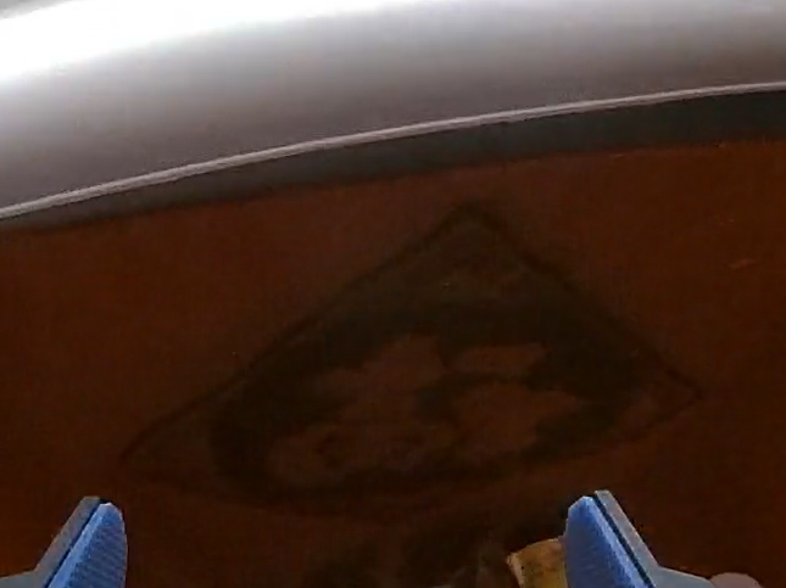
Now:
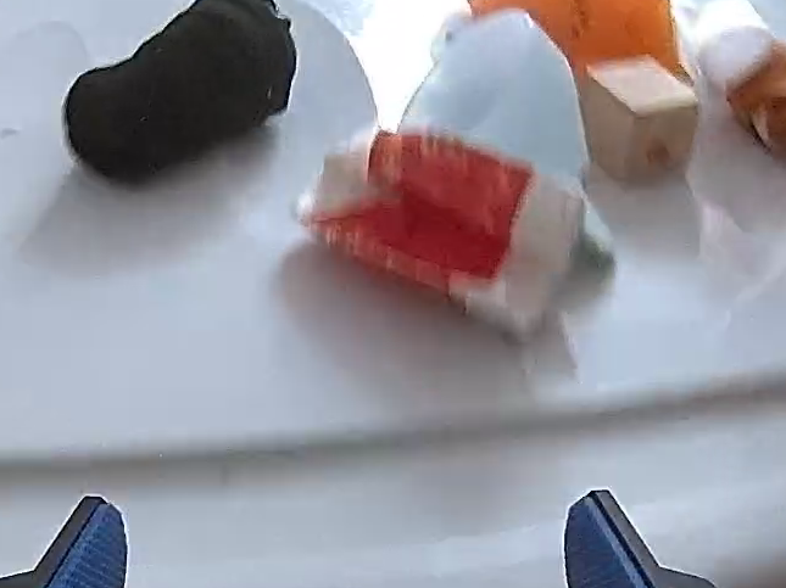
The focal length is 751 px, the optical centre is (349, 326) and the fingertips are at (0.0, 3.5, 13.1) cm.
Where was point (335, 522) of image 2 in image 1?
out of view
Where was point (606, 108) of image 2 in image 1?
out of view
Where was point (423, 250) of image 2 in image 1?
out of view
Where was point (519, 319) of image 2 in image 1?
out of view
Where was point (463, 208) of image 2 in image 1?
out of view
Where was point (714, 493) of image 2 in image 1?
out of view
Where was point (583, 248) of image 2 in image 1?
out of view
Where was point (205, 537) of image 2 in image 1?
[152, 0]
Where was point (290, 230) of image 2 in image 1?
out of view
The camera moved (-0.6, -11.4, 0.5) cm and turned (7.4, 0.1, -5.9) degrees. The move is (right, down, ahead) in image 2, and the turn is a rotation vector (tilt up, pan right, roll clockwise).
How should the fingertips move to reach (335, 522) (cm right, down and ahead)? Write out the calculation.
In image 1: out of view, so can't triangulate
Depth ≈ 17.6 cm
Right of the camera = (x - centre x) * depth / focal length = (335 - 349) * 17.6 / 751 = -0.3 cm
Down from the camera = (y - centre y) * depth / focal length = (522 - 326) * 17.6 / 751 = 4.6 cm
From the fingertips = (right, down, depth) - fingertips = (-0.3, 4.6, 17.6) - (0.0, 3.5, 13.1) = (-0.3, 1.1, 4.5) cm
Between the fingers? no
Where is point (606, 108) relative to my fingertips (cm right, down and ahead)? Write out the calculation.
In image 1: out of view, so can't triangulate
Depth ≈ 26.6 cm
Right of the camera ≈ 9.8 cm
Down from the camera ≈ -8.3 cm
From the fingertips = (right, down, depth) - fingertips = (9.8, -8.3, 26.6) - (0.0, 3.5, 13.1) = (9.8, -11.8, 13.5) cm
Between the fingers? no
